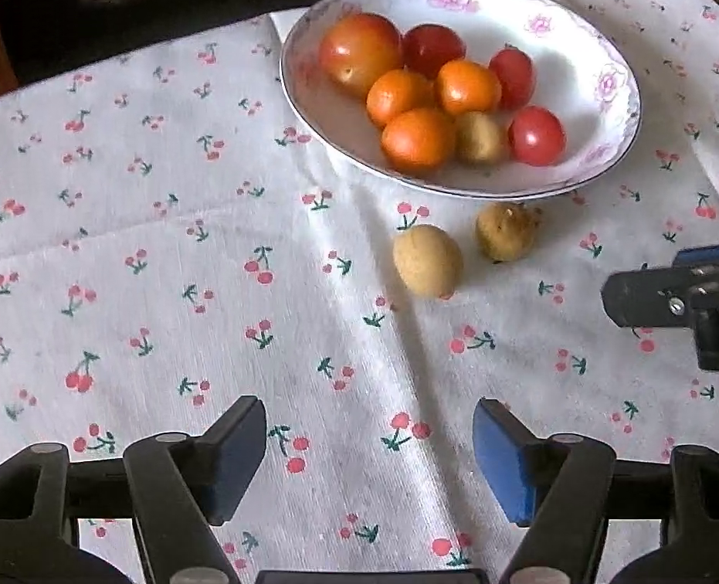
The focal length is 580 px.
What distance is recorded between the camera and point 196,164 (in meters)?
0.267

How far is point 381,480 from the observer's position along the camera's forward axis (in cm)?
19.2

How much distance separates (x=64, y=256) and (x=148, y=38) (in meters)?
0.224

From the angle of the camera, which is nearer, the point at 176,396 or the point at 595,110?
the point at 176,396

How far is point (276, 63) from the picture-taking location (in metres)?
0.305

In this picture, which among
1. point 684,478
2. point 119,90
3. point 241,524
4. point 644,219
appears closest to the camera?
point 684,478

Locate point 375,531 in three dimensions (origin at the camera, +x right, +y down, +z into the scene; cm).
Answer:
(0.5, 8.0, 18.2)

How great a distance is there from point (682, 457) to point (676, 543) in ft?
0.089

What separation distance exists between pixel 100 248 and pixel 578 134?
0.765ft

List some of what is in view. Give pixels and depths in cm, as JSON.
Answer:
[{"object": "white floral-rimmed bowl", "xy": [599, 97], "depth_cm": 27.0}, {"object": "large red-orange tomato", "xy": [360, 55], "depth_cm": 25.3}, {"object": "cherry-print cloth", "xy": [144, 252], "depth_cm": 23.9}]

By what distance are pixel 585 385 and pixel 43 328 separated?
0.222 m

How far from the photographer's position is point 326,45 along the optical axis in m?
0.259

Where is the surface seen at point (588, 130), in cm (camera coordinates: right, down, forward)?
(11.3, -8.0, 26.3)

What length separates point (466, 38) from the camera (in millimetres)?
307

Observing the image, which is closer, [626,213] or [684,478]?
[684,478]

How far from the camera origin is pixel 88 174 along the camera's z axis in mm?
263

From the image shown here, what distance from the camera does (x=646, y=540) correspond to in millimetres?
176

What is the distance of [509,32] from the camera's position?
0.307 meters
